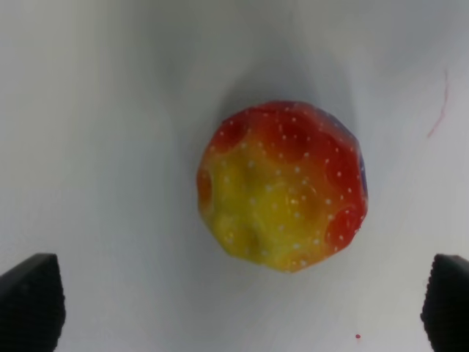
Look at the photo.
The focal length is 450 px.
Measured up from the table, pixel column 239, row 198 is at 5.6 centimeters.
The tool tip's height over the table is 9.4 centimeters.
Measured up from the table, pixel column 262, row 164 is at 5.5 centimeters.
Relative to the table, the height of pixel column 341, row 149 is 4.9 centimeters.
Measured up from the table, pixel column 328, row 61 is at 0.0 centimeters.
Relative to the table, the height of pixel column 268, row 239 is 5.9 centimeters.
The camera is 20.4 centimeters above the table.
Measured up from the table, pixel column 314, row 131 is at 4.8 centimeters.
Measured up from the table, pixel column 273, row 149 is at 5.2 centimeters.
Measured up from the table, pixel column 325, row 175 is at 5.7 centimeters.
